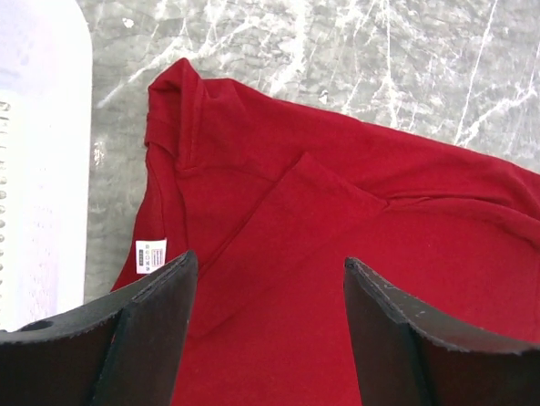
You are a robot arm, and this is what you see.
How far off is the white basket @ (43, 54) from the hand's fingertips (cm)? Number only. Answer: 15.3
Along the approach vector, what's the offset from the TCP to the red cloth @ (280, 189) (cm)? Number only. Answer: 14.4
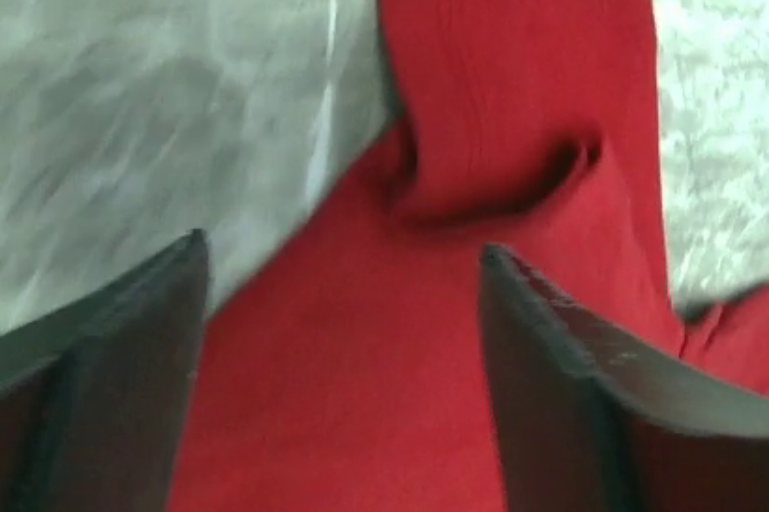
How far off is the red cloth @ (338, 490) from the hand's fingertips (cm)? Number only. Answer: 10.1
